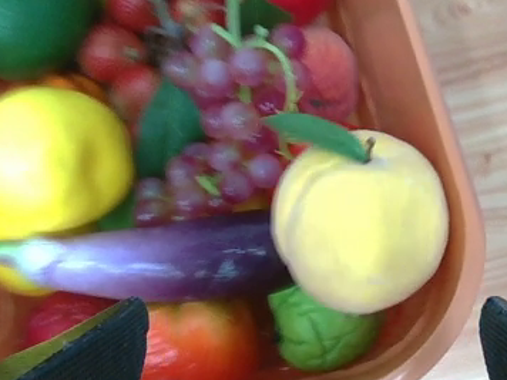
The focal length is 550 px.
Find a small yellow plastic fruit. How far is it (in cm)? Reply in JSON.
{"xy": [361, 228], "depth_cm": 21.2}
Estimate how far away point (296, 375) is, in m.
0.33
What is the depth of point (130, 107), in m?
0.32
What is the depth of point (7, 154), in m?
0.25
